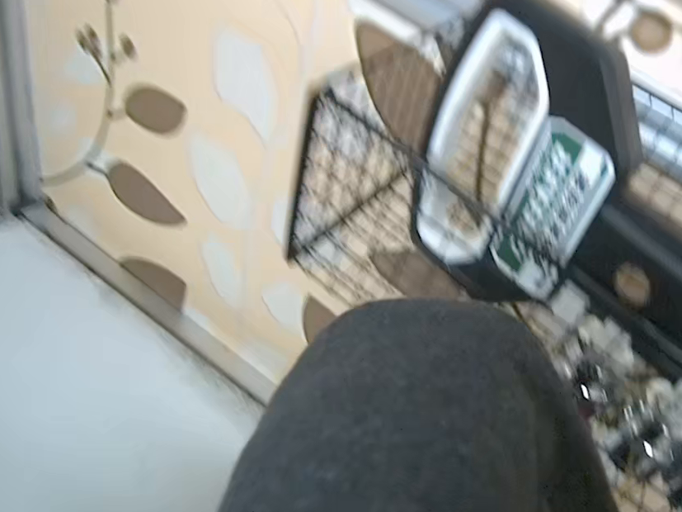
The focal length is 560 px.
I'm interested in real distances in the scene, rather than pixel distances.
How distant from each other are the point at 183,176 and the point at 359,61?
239mm

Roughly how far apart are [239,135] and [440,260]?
28.8 centimetres

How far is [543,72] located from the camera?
7.40 inches

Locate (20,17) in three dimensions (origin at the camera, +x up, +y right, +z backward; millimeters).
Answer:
(216, -294, -611)

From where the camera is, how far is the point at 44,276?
64.9cm

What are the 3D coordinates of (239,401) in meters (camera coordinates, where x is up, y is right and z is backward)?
(-0.129, -0.088, -0.586)

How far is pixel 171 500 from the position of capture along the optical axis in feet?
1.69

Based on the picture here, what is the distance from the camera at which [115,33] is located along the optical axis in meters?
0.54

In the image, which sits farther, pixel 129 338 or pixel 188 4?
pixel 129 338

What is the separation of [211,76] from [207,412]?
286 millimetres

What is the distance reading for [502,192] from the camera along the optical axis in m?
0.22

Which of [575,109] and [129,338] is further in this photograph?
[129,338]

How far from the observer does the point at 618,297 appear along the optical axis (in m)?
0.19

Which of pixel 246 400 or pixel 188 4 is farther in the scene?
pixel 246 400

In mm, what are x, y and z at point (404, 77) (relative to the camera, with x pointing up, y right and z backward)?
(114, 45, -373)

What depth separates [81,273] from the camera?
660 millimetres

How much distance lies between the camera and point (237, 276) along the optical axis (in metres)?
0.58

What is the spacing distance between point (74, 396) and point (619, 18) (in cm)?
52.7

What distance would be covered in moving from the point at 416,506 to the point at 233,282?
1.723ft

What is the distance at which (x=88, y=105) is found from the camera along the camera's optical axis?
0.61m

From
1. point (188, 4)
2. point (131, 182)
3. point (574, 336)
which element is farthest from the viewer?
point (131, 182)

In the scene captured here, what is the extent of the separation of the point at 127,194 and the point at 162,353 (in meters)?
0.16

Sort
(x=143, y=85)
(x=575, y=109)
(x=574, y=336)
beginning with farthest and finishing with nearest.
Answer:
(x=143, y=85)
(x=574, y=336)
(x=575, y=109)
